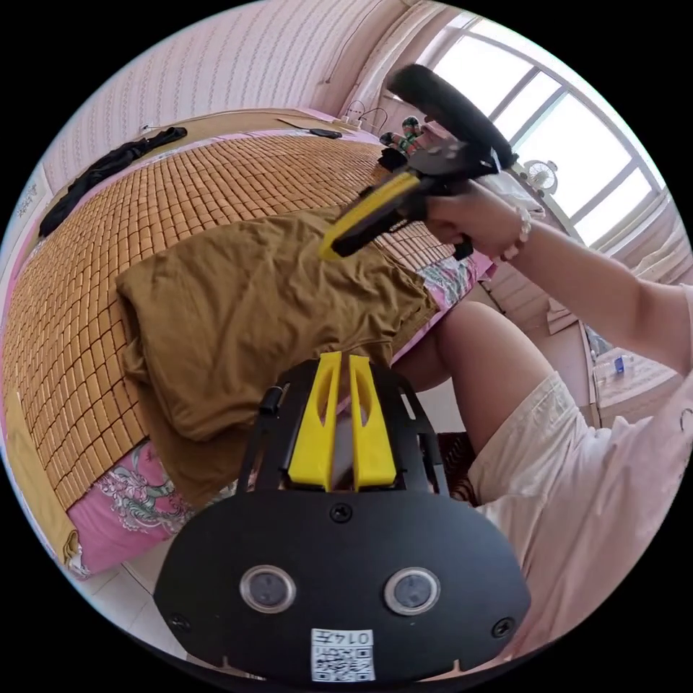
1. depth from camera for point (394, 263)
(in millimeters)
Around 357 millimeters
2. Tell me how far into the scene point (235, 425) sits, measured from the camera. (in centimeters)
Around 20.2 centimeters
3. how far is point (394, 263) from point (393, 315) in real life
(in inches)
Around 4.6 inches
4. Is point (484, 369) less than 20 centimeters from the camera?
No
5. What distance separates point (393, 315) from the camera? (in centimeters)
Around 32.1 centimeters
